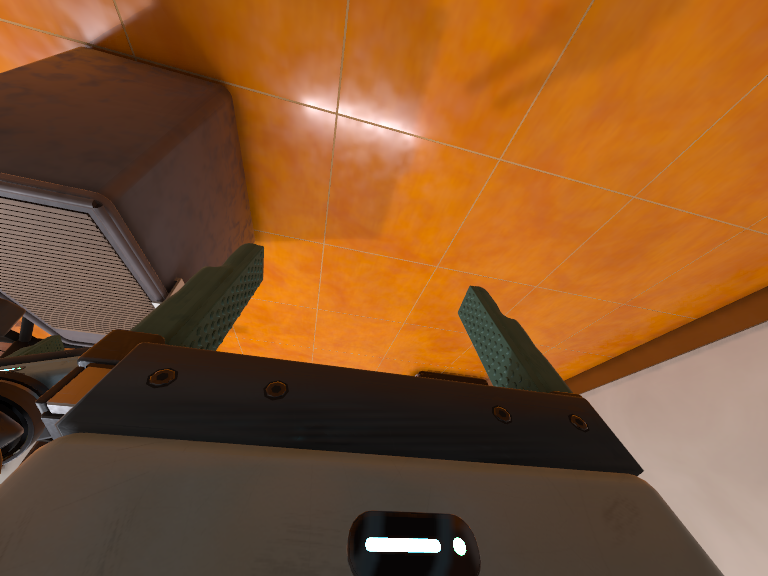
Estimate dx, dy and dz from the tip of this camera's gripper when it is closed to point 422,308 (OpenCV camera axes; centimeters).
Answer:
(16.5, 8.7, 97.9)

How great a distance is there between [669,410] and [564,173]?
47.31 inches

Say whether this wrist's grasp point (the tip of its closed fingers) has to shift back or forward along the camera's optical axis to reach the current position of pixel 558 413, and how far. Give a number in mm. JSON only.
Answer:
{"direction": "back", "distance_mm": 84}

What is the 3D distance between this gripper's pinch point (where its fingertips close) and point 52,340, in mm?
415

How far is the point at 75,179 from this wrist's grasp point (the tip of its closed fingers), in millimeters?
404

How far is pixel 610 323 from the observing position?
1167mm

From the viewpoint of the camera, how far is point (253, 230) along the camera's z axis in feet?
2.728

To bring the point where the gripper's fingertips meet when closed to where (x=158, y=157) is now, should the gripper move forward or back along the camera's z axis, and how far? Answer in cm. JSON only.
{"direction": "forward", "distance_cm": 23.8}

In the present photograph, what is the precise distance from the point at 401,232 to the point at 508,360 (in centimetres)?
74.0

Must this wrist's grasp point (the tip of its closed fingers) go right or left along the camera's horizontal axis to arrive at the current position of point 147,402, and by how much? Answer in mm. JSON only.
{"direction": "left", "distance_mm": 33}

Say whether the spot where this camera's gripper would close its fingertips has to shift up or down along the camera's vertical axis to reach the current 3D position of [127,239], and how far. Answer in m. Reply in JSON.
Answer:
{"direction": "up", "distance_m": 0.059}

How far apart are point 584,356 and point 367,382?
1729 millimetres

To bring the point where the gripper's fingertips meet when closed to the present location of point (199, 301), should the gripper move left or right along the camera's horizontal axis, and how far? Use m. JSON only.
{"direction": "left", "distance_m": 0.053}

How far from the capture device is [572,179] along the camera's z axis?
67.7 cm

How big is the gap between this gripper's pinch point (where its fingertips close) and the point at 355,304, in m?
0.983

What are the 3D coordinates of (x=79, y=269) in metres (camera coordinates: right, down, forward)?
(-0.437, -0.027, 0.398)

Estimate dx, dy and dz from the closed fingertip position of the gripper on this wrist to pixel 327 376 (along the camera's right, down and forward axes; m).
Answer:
(-0.005, 0.023, -0.091)

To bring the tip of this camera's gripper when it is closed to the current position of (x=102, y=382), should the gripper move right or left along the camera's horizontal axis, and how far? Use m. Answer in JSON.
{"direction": "left", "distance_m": 0.042}

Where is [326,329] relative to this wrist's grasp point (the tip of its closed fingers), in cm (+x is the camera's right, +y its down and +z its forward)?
(-26.1, 19.7, 114.3)

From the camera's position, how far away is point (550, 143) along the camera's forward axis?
61.3 centimetres
